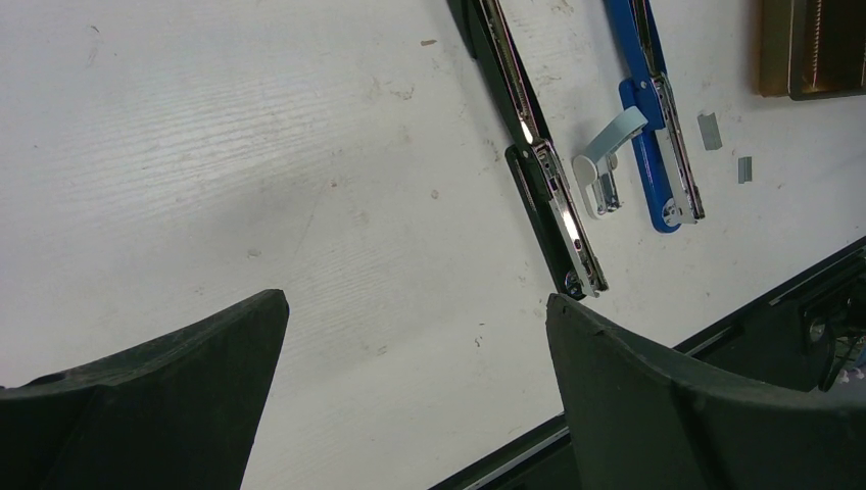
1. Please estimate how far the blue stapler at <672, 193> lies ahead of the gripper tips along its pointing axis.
22.0 cm more.
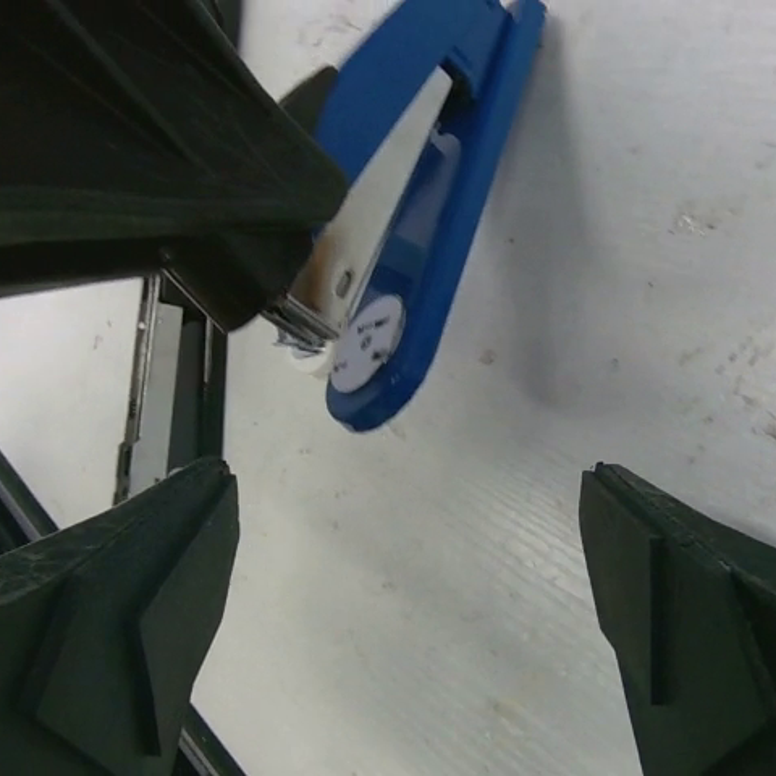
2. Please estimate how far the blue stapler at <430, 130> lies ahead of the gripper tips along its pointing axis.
10.4 cm more.
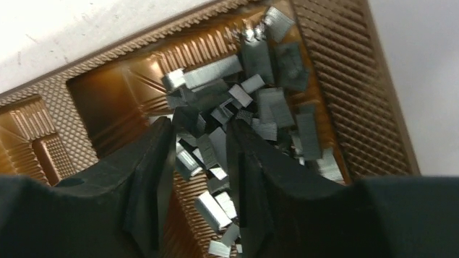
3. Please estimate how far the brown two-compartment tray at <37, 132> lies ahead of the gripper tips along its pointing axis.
2.3 cm more.
